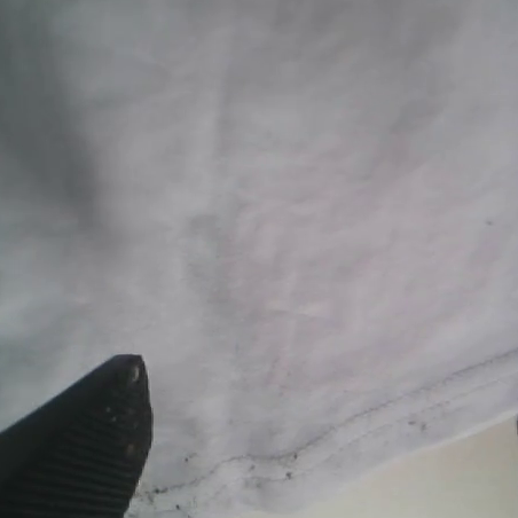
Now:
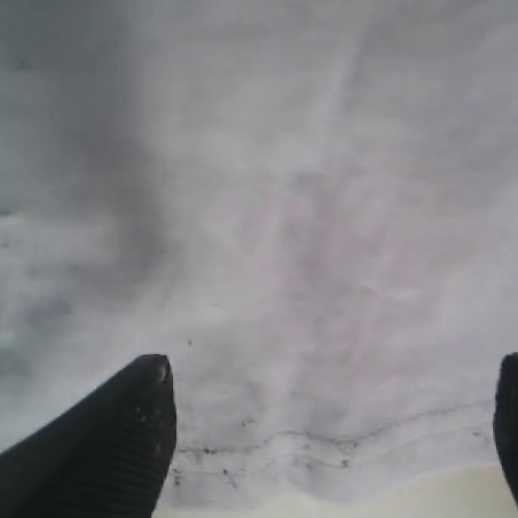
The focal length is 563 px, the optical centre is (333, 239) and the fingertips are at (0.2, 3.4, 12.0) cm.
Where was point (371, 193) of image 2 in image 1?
[264, 222]
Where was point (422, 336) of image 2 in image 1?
[340, 343]
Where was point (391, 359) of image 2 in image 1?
[315, 370]
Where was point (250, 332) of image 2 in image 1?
[177, 373]
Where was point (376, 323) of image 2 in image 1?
[294, 340]
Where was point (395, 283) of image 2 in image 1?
[304, 300]
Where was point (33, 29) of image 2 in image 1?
out of view
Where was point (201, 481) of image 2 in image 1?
out of view
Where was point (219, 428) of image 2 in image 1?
[164, 468]
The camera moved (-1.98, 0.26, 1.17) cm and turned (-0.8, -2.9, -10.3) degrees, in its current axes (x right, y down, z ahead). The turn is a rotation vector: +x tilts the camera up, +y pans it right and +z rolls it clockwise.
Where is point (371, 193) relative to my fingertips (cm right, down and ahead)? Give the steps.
In image 1: (264, 222)
Lens distortion: small
Without the rotation = (264, 222) rotated by (0.8, 2.9, 10.3) degrees = (297, 205)
Shift in x = 297 - 371 = -74 px
Pixels from centre = 297 - 333 = -36 px
Depth = (focal length * move right - pixels from centre * move ahead) / shift = (563 * (-1.98) - (-36) * 1.17) / (-74) = (-1114.74 - (-42.12)) / (-74) = -1072.62 / (-74) = 14.5 cm
Right of the camera = (x - centre x) * depth / focal length = (371 - 333) * 14.5 / 563 = 1.0 cm
Down from the camera = (y - centre y) * depth / focal length = (193 - 239) * 14.5 / 563 = -1.2 cm
Offset = (right, down, depth) - fingertips = (1.0, -1.2, 14.5) - (0.2, 3.4, 12.0) = (0.8, -4.6, 2.5) cm
Between the fingers? no
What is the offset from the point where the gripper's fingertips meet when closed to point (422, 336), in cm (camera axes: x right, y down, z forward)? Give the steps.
In image 1: (340, 343)
Lens distortion: small
Without the rotation = (340, 343) rotated by (0.8, 2.9, 10.3) degrees = (350, 337)
Shift in x = 350 - 422 = -72 px
Pixels from centre = 350 - 333 = 17 px
Depth = (focal length * move right - pixels from centre * move ahead) / shift = (563 * (-1.98) - 17 * 1.17) / (-72) = (-1114.74 - 19.89) / (-72) = -1134.63 / (-72) = 15.8 cm
Right of the camera = (x - centre x) * depth / focal length = (422 - 333) * 15.8 / 563 = 2.5 cm
Down from the camera = (y - centre y) * depth / focal length = (336 - 239) * 15.8 / 563 = 2.7 cm
Offset = (right, down, depth) - fingertips = (2.5, 2.7, 15.8) - (0.2, 3.4, 12.0) = (2.3, -0.7, 3.8) cm
Between the fingers? no
